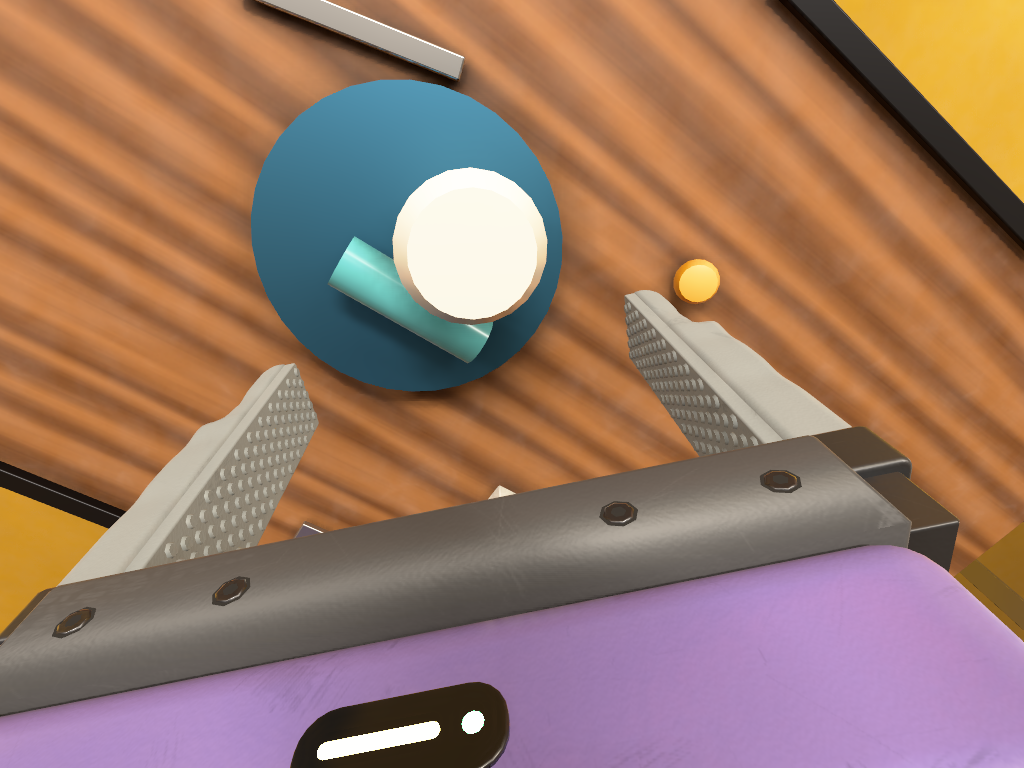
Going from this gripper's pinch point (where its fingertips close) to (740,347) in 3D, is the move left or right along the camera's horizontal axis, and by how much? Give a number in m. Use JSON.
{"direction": "right", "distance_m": 0.069}

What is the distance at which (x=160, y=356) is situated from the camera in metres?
0.518

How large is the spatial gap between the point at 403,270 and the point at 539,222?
9.1 centimetres

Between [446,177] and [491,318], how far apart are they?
0.090 meters

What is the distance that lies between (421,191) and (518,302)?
90mm

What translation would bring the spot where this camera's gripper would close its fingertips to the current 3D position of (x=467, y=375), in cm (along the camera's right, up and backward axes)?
(-2.7, 0.0, -32.7)

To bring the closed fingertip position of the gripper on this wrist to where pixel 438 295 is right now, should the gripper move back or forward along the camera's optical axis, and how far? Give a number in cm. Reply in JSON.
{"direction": "forward", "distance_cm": 15.4}

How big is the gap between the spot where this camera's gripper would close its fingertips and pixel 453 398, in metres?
0.379

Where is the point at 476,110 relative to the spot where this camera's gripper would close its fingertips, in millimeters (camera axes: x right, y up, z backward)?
(-12, 203, -232)

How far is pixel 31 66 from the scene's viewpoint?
0.414 m

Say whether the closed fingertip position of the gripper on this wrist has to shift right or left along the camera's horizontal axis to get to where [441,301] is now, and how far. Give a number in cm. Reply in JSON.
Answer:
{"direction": "left", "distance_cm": 2.9}

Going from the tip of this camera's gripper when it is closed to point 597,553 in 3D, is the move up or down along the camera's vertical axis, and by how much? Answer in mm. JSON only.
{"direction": "down", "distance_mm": 28}

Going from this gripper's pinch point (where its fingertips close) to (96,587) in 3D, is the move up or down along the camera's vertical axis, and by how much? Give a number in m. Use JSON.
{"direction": "down", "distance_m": 0.036}

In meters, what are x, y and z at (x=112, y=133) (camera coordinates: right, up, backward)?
(-0.322, 0.202, -0.437)

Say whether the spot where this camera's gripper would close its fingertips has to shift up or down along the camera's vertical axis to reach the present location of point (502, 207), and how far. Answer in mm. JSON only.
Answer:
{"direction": "up", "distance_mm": 97}

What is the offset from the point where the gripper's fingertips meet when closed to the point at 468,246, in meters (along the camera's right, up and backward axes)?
(-0.011, 0.076, -0.144)

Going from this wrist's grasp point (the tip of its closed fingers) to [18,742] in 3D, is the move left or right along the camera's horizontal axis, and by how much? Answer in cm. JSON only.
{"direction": "left", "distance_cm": 3.4}

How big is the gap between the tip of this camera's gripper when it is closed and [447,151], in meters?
0.300

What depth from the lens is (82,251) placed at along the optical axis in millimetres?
473

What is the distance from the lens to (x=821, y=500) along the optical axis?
64mm
